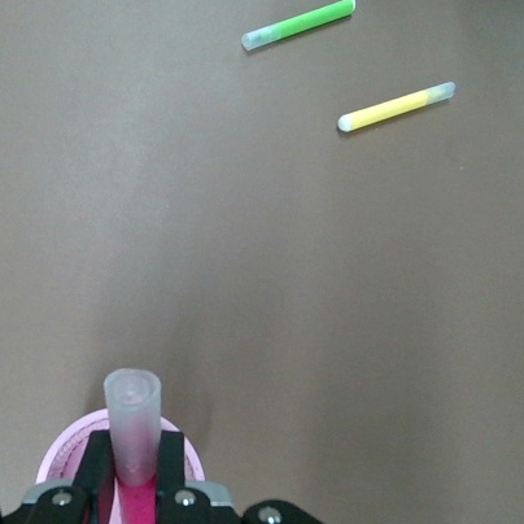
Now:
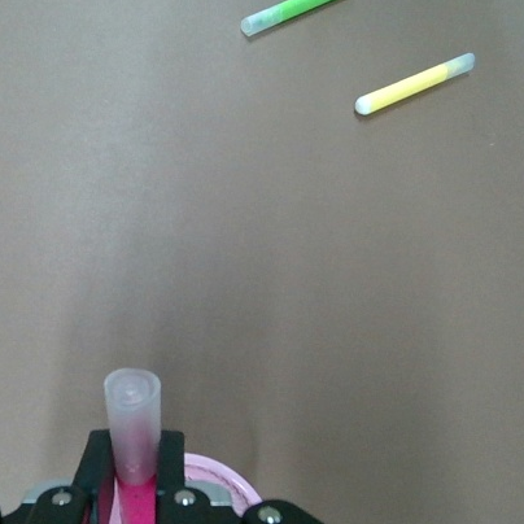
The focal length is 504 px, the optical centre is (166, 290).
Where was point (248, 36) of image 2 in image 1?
[247, 51]
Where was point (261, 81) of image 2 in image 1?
[254, 93]
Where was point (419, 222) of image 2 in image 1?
[384, 234]
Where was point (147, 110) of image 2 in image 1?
[147, 112]
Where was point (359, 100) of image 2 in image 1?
[342, 118]
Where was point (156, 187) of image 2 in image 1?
[148, 182]
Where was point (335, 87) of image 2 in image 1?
[322, 104]
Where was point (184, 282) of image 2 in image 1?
[165, 269]
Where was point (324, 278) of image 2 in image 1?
[291, 276]
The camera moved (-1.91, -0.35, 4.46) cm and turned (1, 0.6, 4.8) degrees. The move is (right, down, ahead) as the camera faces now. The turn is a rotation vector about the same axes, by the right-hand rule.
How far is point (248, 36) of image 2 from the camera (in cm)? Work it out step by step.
In image 1: (247, 51)
Lens distortion: small
With the camera's turn undone = (247, 51) rotated by (-1, -0.6, -4.8) degrees = (221, 56)
Shift in x = 221 − 248 = -27 px
Pixels from centre = 221 − 166 = 55 px
Depth = (focal length × move right − pixels from centre × move ahead) / shift = (504 × (-1.91) − 55 × 4.46) / (-27) = (-962.64 − 245.3) / (-27) = -1207.94 / (-27) = 44.7 cm
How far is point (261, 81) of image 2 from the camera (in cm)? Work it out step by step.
In image 1: (254, 93)
Lens distortion: small
With the camera's turn undone = (254, 93) rotated by (-1, -0.6, -4.8) degrees = (232, 97)
Shift in x = 232 − 261 = -29 px
Pixels from centre = 232 − 166 = 66 px
Depth = (focal length × move right − pixels from centre × move ahead) / shift = (504 × (-1.91) − 66 × 4.46) / (-29) = (-962.64 − 294.36) / (-29) = -1257 / (-29) = 43.3 cm
